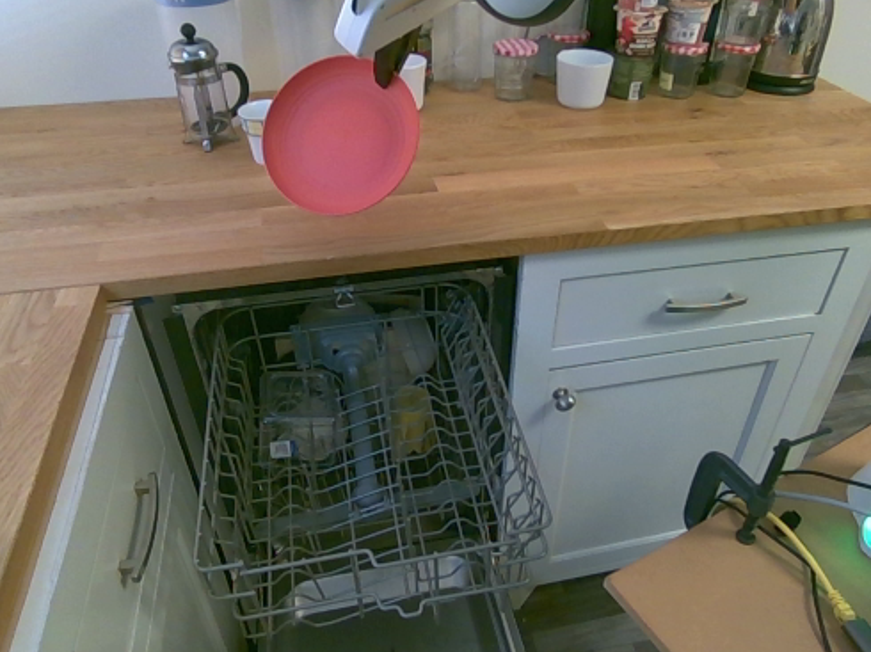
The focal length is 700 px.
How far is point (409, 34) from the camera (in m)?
0.780
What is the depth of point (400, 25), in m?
0.726
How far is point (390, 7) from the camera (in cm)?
67.7
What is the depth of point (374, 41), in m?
0.706
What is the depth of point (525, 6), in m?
0.571
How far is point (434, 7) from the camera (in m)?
0.758
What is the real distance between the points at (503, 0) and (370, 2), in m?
0.154
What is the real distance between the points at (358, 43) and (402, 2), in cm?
6.0
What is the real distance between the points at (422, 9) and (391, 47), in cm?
5.9
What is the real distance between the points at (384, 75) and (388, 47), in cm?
4.3
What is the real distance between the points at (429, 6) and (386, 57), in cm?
8.0
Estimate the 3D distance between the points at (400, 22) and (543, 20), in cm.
19.1
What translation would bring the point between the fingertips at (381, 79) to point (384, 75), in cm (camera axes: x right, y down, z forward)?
0.6, 0.4, -2.2
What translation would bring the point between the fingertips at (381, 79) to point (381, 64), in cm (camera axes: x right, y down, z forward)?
0.3, -0.5, -3.1
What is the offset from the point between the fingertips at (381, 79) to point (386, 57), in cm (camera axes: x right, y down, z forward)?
1.0, -0.8, -4.6
